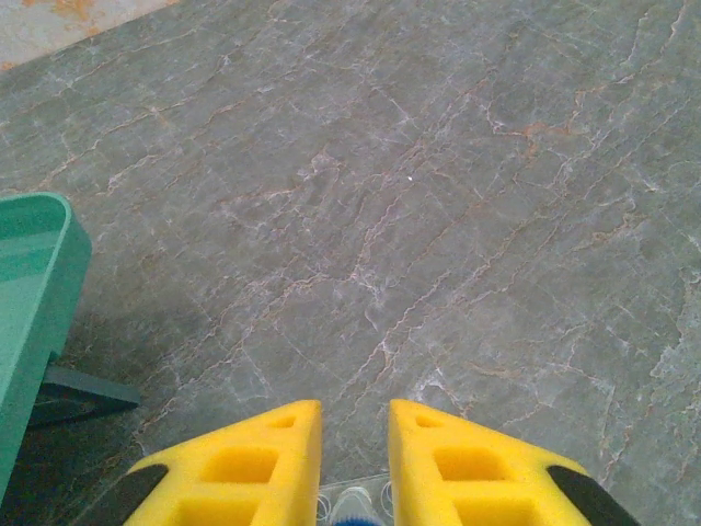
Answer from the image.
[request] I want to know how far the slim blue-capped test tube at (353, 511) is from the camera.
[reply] Approximately 18.5 cm
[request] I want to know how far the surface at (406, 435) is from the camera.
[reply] Approximately 7.3 cm
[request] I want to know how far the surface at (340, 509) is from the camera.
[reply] Approximately 18.6 cm
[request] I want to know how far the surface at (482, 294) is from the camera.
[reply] Approximately 24.3 cm
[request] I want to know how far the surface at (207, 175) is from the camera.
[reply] Approximately 28.8 cm
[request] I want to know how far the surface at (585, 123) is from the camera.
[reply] Approximately 28.4 cm
